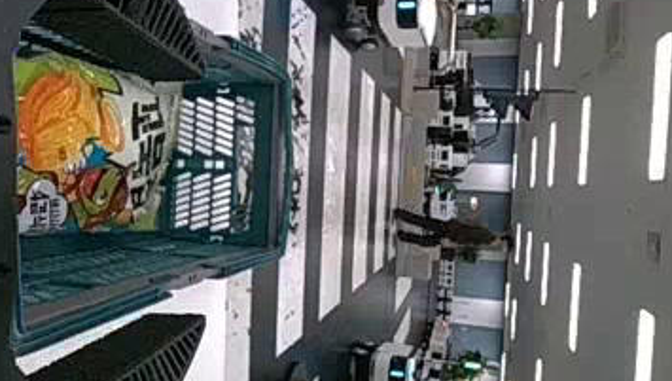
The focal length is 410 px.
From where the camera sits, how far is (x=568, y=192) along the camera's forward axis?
6.34m

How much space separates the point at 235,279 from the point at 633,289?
3757mm

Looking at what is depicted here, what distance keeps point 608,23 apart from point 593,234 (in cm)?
261.4

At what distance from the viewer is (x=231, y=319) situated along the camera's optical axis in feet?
6.71

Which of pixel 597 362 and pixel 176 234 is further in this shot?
pixel 597 362

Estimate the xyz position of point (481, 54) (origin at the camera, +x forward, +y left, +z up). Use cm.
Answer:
(1268.9, -459.0, 429.2)

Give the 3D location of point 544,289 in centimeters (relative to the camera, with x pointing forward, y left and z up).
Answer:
(755.5, -397.5, -188.1)

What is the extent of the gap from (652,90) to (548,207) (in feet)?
15.21

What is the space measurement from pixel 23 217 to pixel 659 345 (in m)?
4.21

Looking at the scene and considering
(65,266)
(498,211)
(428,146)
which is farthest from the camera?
(498,211)

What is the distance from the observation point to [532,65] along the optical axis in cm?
1012.6

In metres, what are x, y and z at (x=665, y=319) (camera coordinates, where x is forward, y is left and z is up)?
(3.101, -2.646, -1.036)

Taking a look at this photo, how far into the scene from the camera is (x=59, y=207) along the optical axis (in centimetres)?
32.8

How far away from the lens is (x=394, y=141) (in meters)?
5.90

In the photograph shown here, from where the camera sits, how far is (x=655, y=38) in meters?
3.59

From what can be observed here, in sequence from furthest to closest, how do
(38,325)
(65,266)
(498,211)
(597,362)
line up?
(498,211) > (597,362) > (65,266) > (38,325)

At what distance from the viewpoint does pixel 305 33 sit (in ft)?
8.93

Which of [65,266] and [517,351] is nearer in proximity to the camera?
[65,266]

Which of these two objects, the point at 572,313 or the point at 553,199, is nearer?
the point at 572,313

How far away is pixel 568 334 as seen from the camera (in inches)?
229.71

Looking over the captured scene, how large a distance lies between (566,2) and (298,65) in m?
6.76

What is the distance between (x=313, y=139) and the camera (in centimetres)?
293.1

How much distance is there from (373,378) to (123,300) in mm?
4021
